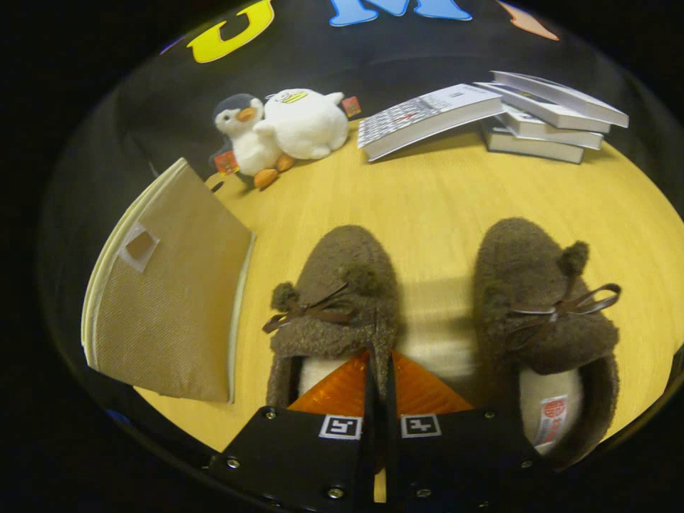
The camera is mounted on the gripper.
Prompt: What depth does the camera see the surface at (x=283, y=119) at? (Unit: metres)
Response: approx. 0.342 metres

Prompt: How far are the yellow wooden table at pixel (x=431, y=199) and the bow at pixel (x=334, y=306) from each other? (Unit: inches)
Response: approx. 7.1 inches

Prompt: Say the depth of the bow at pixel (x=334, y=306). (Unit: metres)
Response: approx. 0.148 metres

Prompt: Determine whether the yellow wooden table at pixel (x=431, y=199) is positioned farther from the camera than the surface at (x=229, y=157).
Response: no

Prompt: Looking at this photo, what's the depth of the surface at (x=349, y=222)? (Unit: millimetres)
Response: approx. 277 millimetres

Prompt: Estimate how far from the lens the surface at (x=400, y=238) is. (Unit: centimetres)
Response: approx. 23.2 centimetres

